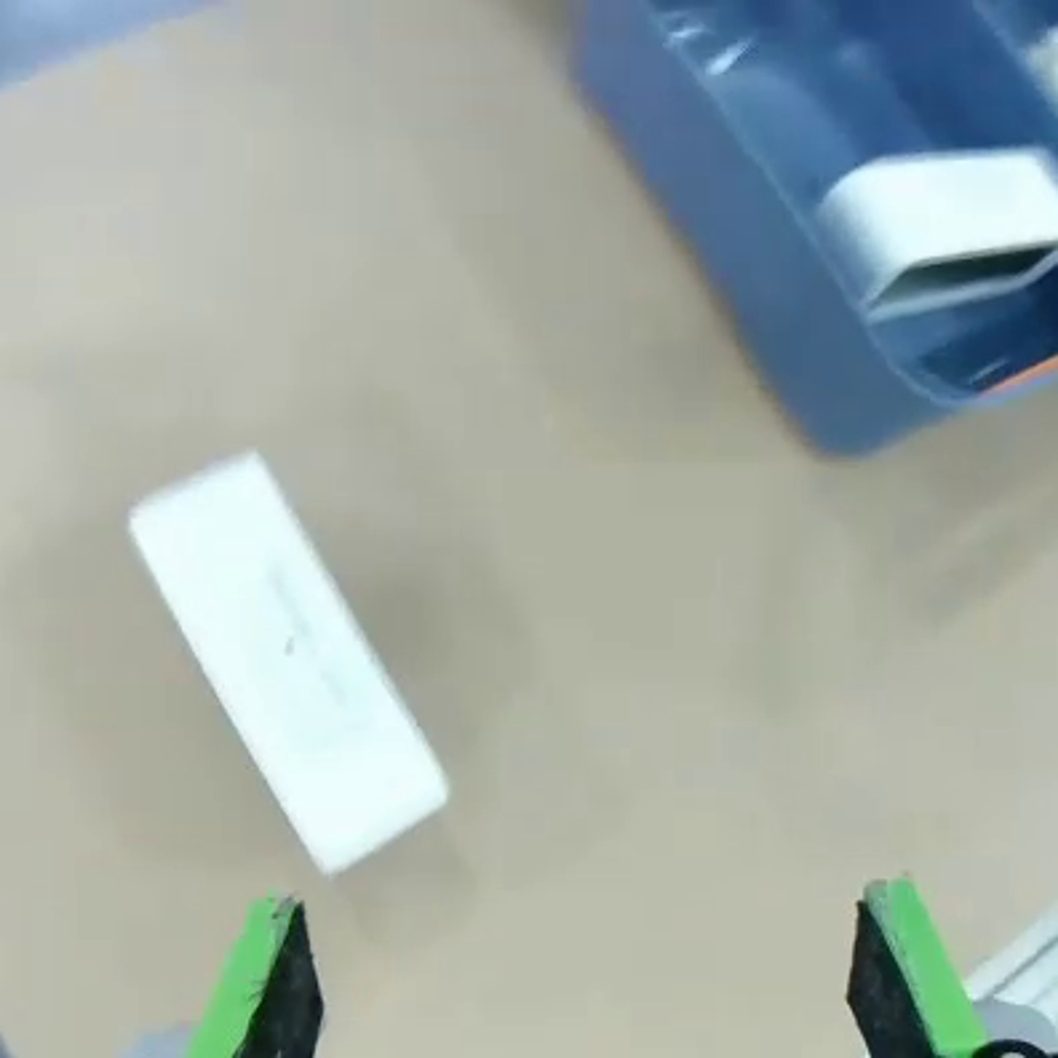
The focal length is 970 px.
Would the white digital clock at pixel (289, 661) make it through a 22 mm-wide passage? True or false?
false

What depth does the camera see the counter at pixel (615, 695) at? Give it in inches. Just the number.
15.2

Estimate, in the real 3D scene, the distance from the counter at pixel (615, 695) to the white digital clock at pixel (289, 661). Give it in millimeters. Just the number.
143

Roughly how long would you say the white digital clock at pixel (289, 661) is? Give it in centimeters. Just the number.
13.1

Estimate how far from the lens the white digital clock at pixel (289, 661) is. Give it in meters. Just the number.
0.288

